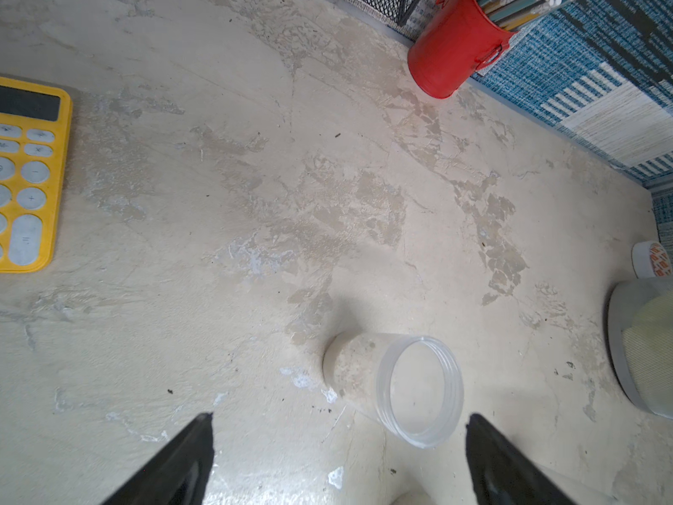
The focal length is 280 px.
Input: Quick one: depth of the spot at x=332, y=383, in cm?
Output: About 27.6 cm.
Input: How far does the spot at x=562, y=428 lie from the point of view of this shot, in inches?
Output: About 15.8 in.
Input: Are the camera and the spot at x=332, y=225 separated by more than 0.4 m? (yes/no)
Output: No.
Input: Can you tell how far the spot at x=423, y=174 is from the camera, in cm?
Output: About 36.9 cm.
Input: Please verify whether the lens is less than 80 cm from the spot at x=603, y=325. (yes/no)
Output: Yes.
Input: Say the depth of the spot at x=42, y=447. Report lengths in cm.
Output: About 21.0 cm.
